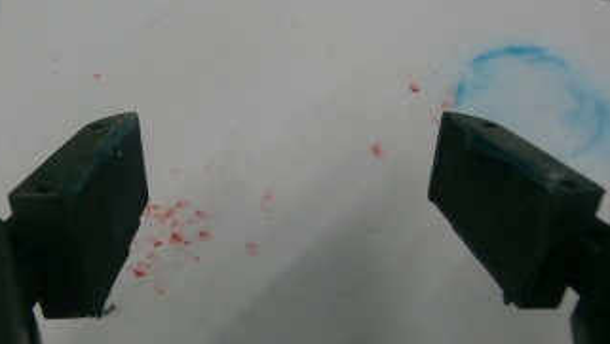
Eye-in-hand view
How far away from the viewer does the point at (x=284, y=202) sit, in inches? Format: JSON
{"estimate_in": 6}
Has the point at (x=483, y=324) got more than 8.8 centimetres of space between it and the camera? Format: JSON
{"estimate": true}
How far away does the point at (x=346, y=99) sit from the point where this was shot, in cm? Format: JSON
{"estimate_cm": 16}
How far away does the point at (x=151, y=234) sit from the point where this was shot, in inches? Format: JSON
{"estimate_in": 6}
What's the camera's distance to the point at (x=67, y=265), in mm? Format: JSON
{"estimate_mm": 72}
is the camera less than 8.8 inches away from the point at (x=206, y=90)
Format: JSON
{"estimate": true}
